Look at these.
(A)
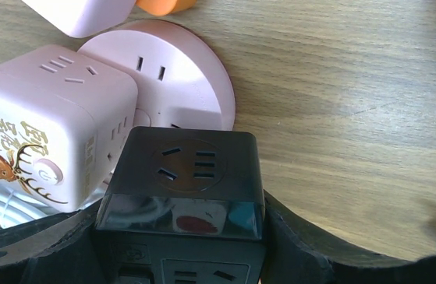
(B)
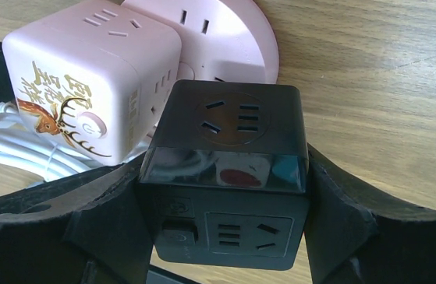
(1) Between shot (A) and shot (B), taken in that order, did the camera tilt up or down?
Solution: down
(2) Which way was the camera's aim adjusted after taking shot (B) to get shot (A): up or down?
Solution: up
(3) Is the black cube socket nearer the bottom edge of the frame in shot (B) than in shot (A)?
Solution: no
